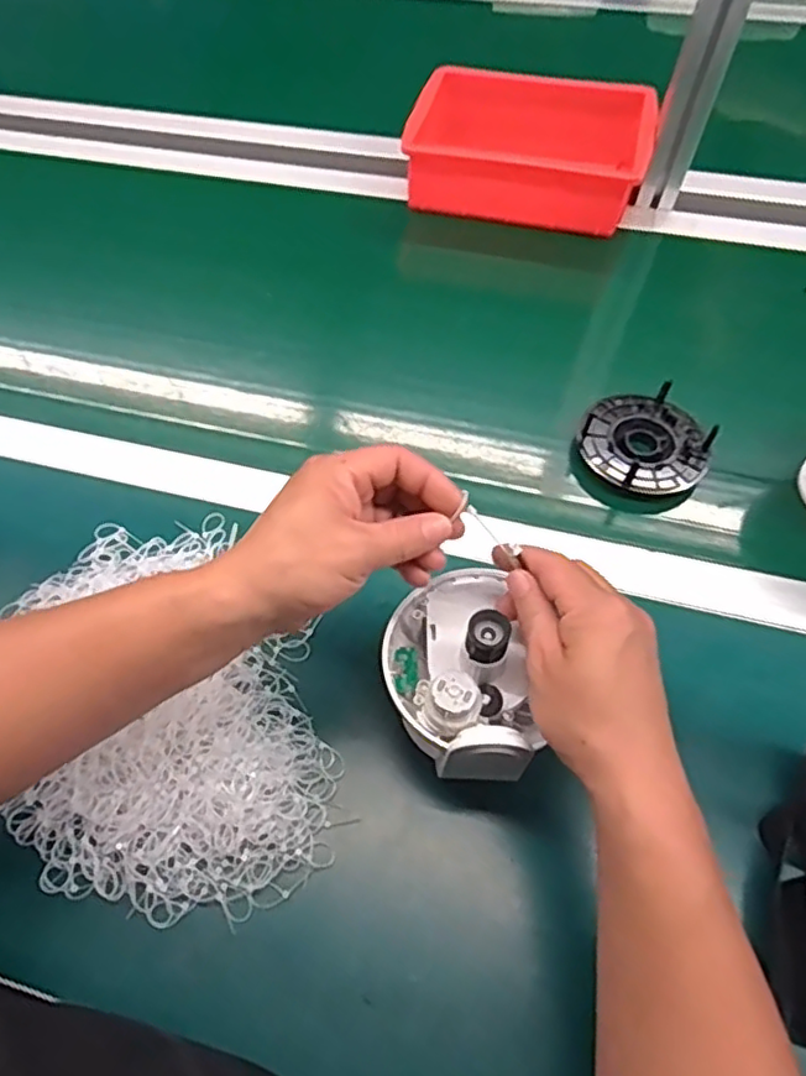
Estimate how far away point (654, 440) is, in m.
0.57
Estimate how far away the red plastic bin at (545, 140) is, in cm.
78.4
